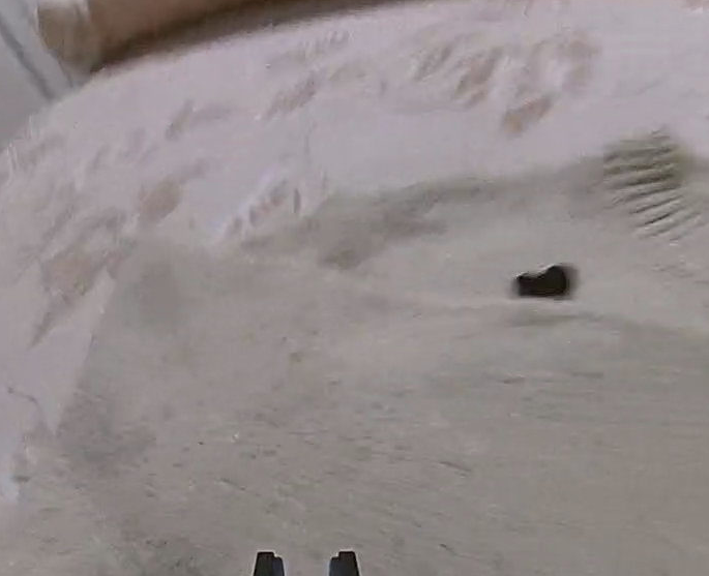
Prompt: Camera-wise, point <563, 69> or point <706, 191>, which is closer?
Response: Point <706, 191>

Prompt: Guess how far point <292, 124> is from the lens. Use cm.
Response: 34.0cm

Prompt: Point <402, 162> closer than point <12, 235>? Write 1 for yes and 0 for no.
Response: 1

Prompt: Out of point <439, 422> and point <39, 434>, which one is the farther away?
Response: Point <39, 434>

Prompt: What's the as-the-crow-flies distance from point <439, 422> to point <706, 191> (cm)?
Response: 13.9cm

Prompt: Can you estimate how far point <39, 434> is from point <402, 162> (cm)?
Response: 19.1cm

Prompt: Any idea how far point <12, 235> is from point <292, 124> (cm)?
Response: 19.6cm

